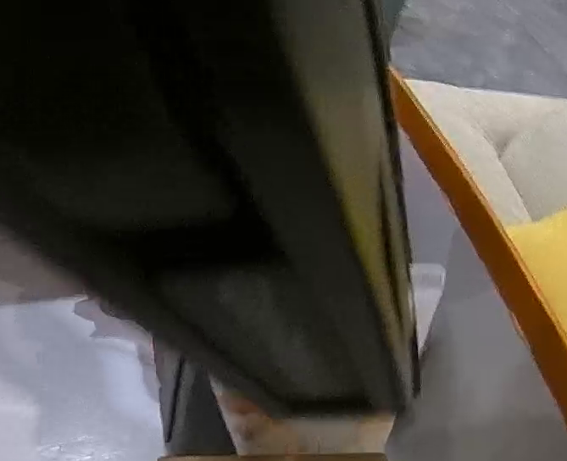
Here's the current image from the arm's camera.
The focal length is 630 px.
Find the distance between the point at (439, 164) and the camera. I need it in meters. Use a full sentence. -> Looking through the camera, the point at (439, 164) is about 0.185 meters away.
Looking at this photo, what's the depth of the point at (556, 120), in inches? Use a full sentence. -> The camera sees the point at (556, 120) at a depth of 18.0 inches.
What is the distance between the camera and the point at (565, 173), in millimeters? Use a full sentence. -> The depth of the point at (565, 173) is 414 millimeters.
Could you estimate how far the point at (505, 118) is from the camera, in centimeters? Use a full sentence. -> The point at (505, 118) is at a depth of 49.6 centimeters.
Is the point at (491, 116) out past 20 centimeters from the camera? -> Yes.
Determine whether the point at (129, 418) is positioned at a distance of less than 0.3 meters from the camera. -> Yes.
